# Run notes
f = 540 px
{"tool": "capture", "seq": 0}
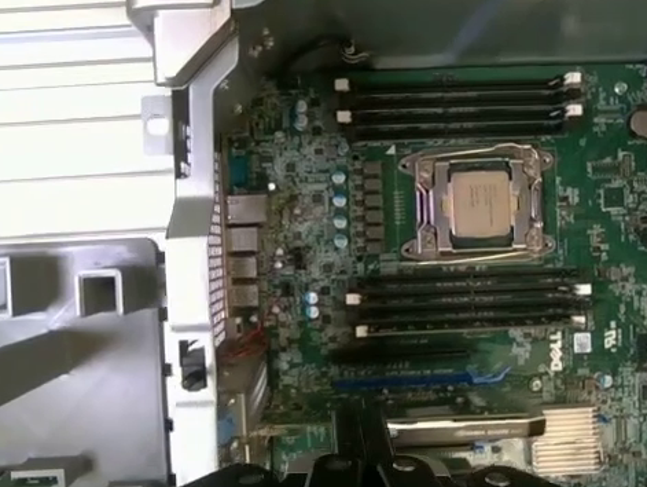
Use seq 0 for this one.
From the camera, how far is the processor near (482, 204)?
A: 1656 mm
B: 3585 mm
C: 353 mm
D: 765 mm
C
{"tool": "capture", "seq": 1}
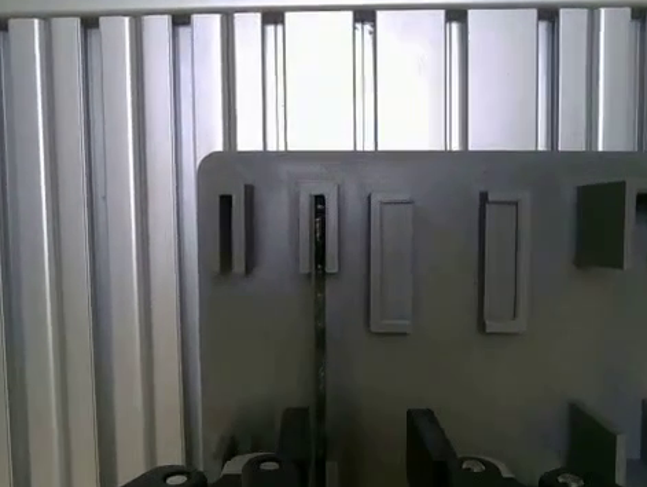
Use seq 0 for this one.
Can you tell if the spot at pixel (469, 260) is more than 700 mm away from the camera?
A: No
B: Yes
A
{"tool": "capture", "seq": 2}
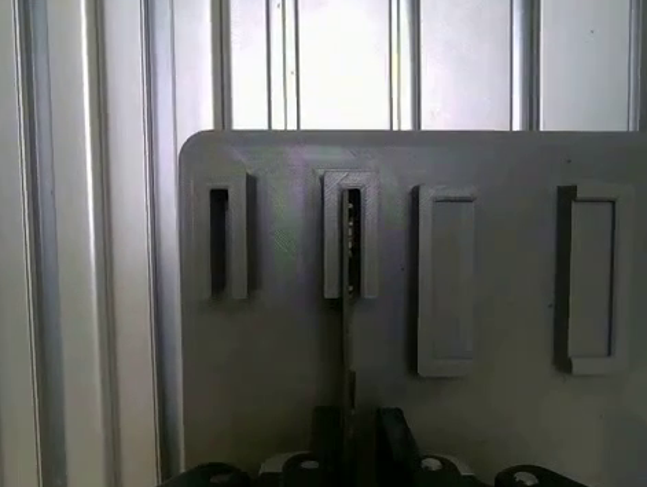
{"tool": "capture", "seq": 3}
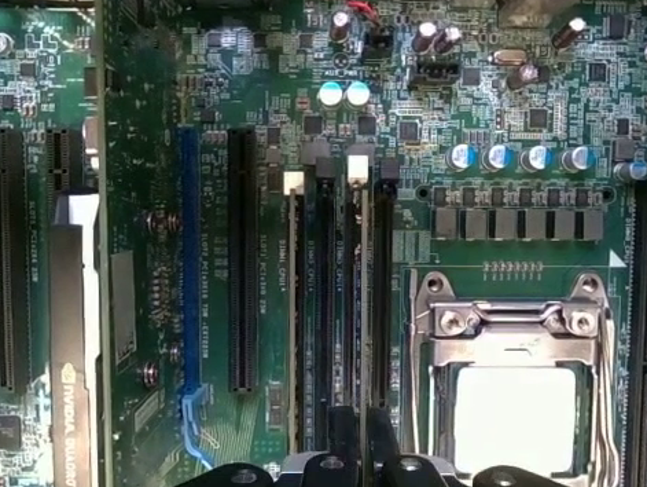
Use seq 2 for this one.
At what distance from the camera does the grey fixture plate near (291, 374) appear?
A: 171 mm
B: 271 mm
A
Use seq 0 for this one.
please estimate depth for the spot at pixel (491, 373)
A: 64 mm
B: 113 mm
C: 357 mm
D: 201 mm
C
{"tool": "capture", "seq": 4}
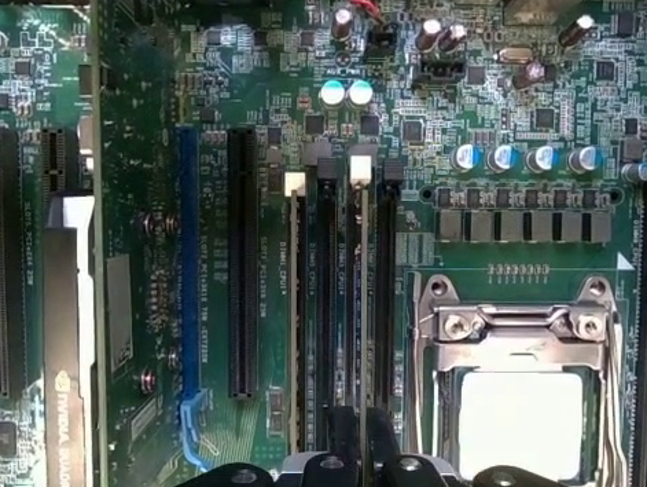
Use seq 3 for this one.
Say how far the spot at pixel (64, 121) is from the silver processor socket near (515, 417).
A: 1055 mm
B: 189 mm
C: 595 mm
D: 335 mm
B
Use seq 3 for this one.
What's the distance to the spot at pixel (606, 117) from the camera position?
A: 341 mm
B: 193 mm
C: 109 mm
B
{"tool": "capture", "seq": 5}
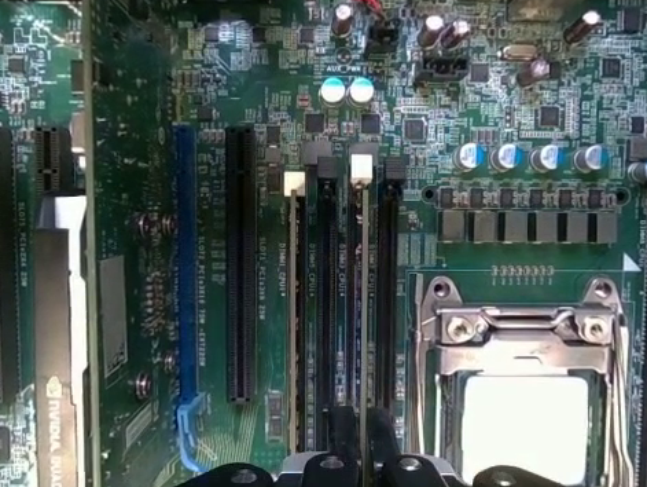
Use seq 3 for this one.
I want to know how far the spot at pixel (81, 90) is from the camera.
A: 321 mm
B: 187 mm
B
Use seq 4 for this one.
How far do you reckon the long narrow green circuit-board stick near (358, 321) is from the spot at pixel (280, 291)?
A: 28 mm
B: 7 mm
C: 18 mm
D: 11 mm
A
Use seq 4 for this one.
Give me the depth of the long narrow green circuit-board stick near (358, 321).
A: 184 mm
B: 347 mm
A
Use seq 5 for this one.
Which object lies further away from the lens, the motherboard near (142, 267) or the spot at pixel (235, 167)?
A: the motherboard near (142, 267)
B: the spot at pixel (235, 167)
B
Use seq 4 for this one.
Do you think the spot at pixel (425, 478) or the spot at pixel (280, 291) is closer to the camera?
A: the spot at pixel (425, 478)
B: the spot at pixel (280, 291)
A
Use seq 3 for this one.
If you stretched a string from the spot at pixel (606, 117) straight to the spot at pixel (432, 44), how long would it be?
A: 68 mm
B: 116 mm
A
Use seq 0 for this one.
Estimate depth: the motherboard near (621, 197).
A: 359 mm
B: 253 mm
A
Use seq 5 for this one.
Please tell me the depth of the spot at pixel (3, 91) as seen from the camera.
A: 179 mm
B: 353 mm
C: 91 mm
A
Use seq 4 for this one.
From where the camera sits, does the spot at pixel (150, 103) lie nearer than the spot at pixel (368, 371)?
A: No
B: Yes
B
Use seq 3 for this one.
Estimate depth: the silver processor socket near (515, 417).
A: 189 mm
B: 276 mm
A
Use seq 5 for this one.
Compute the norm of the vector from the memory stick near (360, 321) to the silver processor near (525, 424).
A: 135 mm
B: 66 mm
B
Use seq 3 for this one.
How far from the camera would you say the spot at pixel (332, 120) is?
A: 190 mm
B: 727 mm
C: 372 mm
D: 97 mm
A
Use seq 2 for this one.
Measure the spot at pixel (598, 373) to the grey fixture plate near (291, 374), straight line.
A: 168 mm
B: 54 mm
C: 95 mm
C
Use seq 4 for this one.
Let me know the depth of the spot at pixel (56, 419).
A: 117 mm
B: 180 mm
A
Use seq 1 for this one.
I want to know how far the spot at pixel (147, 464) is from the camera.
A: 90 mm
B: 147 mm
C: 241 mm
C
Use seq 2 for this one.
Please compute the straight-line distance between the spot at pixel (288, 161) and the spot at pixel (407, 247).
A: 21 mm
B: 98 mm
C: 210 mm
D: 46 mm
D
